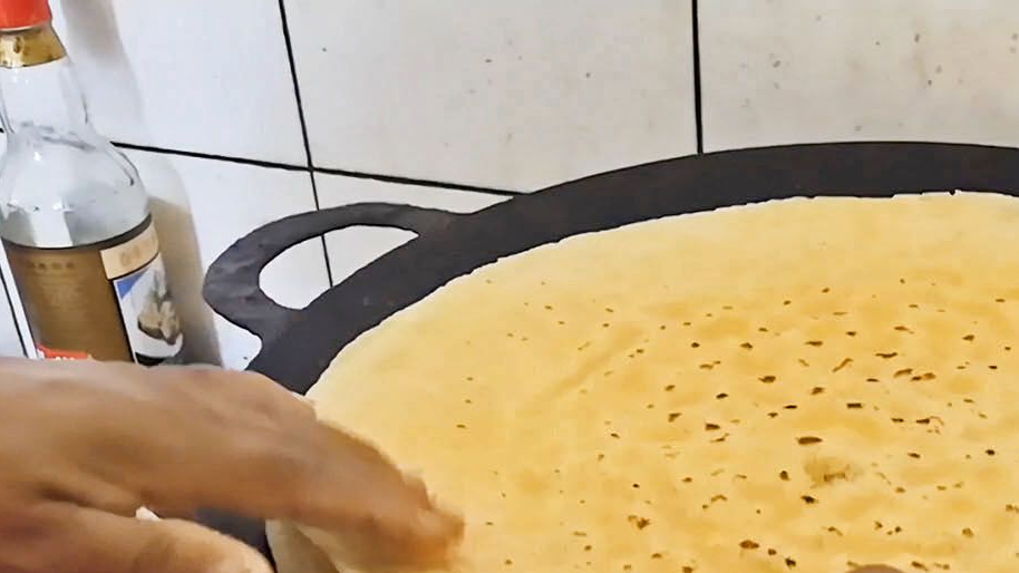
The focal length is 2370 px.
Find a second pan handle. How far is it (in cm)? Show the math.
Location: (281, 236)
Edge pixels: (206, 300), (453, 212)
Apparent size = √((453 − 206)² + (300 − 212)²) = 262 px
Physical size ≈ 8.4 cm
Distance = focal length × physical size ÷ apparent size = 2370 × 8.4 ÷ 262 = 76.0 cm
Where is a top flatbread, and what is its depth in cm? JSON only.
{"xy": [925, 455], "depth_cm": 70.0}
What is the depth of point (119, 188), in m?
0.95
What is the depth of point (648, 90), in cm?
88.4
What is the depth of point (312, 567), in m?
0.65
